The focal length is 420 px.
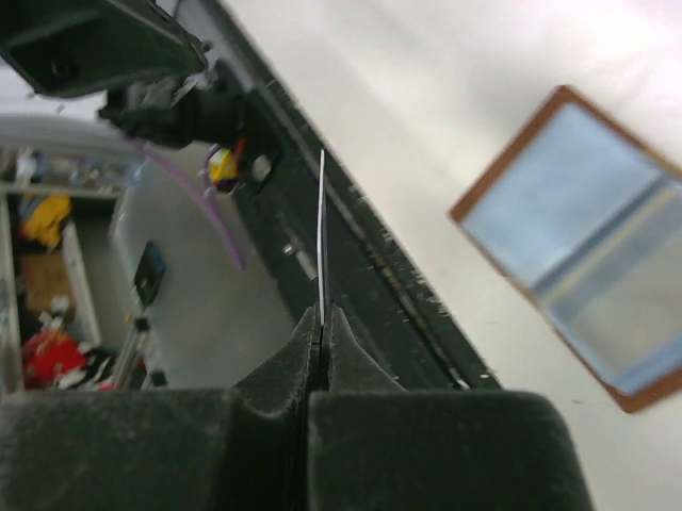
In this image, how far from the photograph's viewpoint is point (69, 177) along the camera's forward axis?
2.460ft

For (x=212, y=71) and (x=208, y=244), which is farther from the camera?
(x=208, y=244)

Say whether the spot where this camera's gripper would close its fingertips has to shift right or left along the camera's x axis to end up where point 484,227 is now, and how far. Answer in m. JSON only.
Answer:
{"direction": "right", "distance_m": 0.094}

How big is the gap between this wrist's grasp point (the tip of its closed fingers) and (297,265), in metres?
0.291

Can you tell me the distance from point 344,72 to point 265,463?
382mm

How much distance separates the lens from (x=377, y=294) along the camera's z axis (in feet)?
1.186

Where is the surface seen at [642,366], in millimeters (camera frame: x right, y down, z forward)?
(153, 56, 212)

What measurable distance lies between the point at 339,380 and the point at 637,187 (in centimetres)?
20.6

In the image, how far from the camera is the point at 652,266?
0.206m

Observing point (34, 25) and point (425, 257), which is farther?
point (425, 257)

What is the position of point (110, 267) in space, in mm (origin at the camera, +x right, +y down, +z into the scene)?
(-1385, 58, 2463)

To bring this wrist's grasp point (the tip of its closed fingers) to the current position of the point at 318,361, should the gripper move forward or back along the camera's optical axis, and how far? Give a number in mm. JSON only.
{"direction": "back", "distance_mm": 57}

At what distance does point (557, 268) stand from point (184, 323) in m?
0.579

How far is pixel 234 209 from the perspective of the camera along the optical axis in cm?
53.1

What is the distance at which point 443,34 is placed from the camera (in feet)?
0.987

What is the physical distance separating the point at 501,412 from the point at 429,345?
0.305m

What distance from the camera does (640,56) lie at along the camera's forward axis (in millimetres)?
215

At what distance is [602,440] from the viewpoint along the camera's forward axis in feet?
0.774

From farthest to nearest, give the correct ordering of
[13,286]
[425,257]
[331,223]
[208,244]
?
1. [13,286]
2. [208,244]
3. [331,223]
4. [425,257]

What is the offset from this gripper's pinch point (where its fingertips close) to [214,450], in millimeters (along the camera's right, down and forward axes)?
(-4, -4, -115)

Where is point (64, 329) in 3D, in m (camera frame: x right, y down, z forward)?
(-1.354, 0.347, 2.004)

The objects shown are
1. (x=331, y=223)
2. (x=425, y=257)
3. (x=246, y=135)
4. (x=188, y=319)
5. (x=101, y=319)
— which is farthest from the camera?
(x=101, y=319)

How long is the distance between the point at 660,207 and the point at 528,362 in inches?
4.61

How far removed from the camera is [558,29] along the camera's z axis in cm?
24.4

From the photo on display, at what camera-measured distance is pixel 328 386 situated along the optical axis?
0.077 metres

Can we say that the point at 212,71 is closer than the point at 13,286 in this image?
Yes

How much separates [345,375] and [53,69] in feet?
0.569
